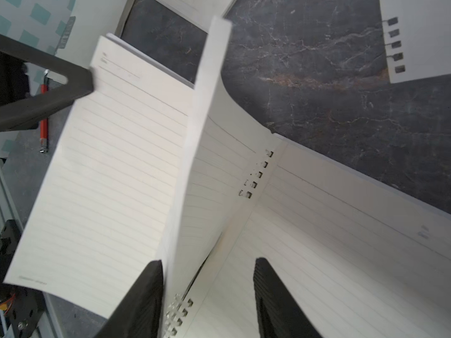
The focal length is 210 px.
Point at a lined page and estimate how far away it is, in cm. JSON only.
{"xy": [91, 236], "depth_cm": 18.5}
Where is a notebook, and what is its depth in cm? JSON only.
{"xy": [349, 266], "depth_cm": 14.7}
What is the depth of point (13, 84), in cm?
16.4
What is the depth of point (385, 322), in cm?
13.3
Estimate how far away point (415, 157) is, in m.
0.143
